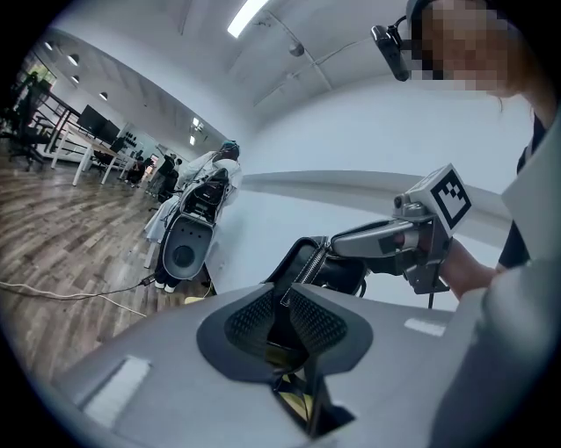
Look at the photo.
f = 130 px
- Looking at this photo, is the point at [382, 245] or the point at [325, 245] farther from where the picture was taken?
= point at [325, 245]
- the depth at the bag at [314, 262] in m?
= 0.171
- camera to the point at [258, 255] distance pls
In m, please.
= 1.121
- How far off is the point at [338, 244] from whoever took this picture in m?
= 0.169
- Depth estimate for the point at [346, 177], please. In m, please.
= 0.755
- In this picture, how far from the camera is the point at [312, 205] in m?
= 0.974
